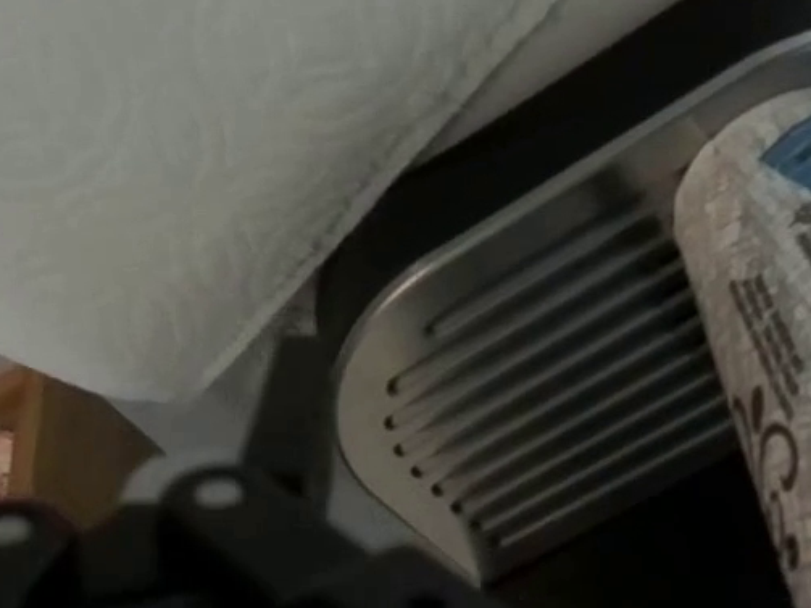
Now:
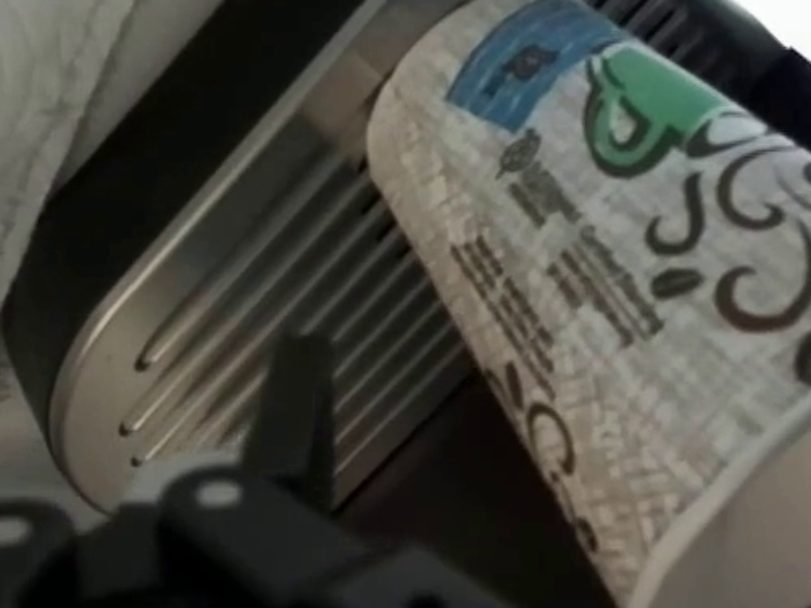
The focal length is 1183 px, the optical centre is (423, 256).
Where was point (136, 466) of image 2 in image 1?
[386, 428]
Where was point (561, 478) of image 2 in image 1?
[780, 495]
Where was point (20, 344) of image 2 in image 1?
[331, 293]
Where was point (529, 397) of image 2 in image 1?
[768, 418]
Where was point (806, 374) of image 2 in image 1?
out of view
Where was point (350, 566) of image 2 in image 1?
on the gripper
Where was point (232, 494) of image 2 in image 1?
on the gripper
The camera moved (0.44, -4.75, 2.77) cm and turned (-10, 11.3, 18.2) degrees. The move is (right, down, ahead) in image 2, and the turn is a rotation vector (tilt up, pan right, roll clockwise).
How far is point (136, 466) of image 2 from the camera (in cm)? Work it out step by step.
In image 1: (386, 428)
Lens distortion: small
Corrected for the turn = (386, 428) rotated by (10, -11.3, -18.2) degrees = (177, 265)
Parallax in y = 265 - 466 = -201 px
Pixels from centre = 265 - 256 = 9 px
Depth = (focal length * move down - pixels from centre * move ahead) / parallax = (1183 * (-4.75) - 9 * 2.77) / (-201) = (-5619.25 - 24.93) / (-201) = -5644.18 / (-201) = 28.1 cm
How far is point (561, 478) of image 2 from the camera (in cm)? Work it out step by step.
In image 1: (780, 495)
Lens distortion: small
Corrected for the turn = (780, 495) rotated by (10, -11.3, -18.2) degrees = (558, 202)
Parallax in y = 202 - 478 = -276 px
Pixels from centre = 202 - 256 = -54 px
Depth = (focal length * move down - pixels from centre * move ahead) / parallax = (1183 * (-4.75) - (-54) * 2.77) / (-276) = (-5619.25 - (-149.58)) / (-276) = -5469.67 / (-276) = 19.8 cm
